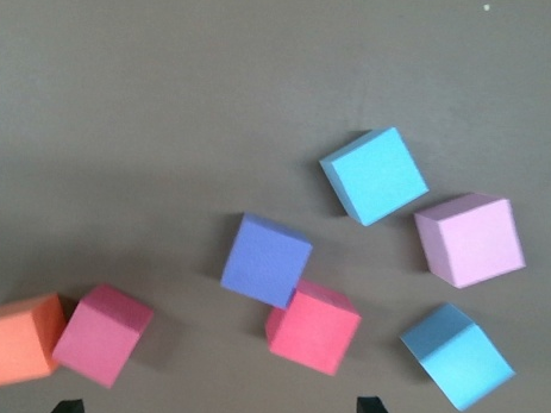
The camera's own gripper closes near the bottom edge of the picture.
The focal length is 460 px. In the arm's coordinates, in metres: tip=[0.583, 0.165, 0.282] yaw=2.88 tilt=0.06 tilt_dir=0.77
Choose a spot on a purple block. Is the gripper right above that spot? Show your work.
Purple block: at (469, 237)
Spot straight below the gripper: (243, 266)
Offset right in the picture ≈ 0.187 m
Offset up in the picture ≈ 0.023 m
Picture right, in the arm's axes = (cos(yaw), sin(yaw)) = (cos(2.88), sin(2.88)) = (-0.966, 0.259)
Picture up, in the arm's axes = (-sin(yaw), cos(yaw)) = (-0.259, -0.966)
Move = offset right × picture right + offset up × picture up = 0.187 × (-0.966, 0.259) + 0.023 × (-0.259, -0.966) = (-0.187, 0.026) m
Goal = tip + move = (0.583, 0.165) + (-0.187, 0.026) = (0.396, 0.191) m
Length of the move = √((-0.187)² + 0.026²) = 0.189 m
Lined up (within 0.02 m)? 0.189 ≥ 0.02, so no
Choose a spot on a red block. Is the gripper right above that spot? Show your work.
Red block: at (311, 332)
Spot straight below the gripper: (243, 266)
Offset right in the picture ≈ 0.057 m
Offset up in the picture ≈ -0.058 m
Picture right, in the arm's axes = (cos(yaw), sin(yaw)) = (cos(2.88), sin(2.88)) = (-0.966, 0.259)
Picture up, in the arm's axes = (-sin(yaw), cos(yaw)) = (-0.259, -0.966)
Move = offset right × picture right + offset up × picture up = 0.057 × (-0.966, 0.259) + (-0.058) × (-0.259, -0.966) = (-0.040, 0.071) m
Goal = tip + move = (0.583, 0.165) + (-0.040, 0.071) = (0.543, 0.236) m
Length of the move = √((-0.040)² + 0.071²) = 0.081 m
Lined up (within 0.02 m)? 0.081 ≥ 0.02, so no
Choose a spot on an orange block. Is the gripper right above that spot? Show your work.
Orange block: at (12, 340)
Spot straight below the gripper: (243, 266)
Offset right in the picture ≈ -0.203 m
Offset up in the picture ≈ -0.066 m
Picture right, in the arm's axes = (cos(yaw), sin(yaw)) = (cos(2.88), sin(2.88)) = (-0.966, 0.259)
Picture up, in the arm's axes = (-sin(yaw), cos(yaw)) = (-0.259, -0.966)
Move = offset right × picture right + offset up × picture up = -0.203 × (-0.966, 0.259) + (-0.066) × (-0.259, -0.966) = (0.213, 0.011) m
Goal = tip + move = (0.583, 0.165) + (0.213, 0.011) = (0.796, 0.176) m
Length of the move = √(0.213² + 0.011²) = 0.213 m
Lined up (within 0.02 m)? 0.213 ≥ 0.02, so no
